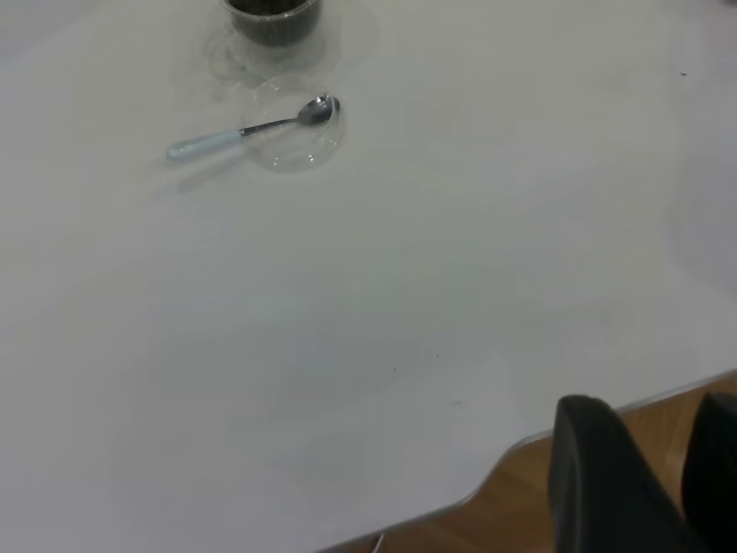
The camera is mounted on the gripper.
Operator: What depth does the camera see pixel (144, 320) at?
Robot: 20.6 in
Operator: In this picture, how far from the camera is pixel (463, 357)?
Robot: 19.5 in
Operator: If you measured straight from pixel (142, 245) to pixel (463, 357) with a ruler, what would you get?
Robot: 10.3 in
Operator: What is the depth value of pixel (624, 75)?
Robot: 23.3 in
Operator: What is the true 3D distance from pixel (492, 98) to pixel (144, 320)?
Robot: 13.0 in
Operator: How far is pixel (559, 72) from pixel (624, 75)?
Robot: 2.1 in
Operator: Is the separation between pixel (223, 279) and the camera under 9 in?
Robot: no
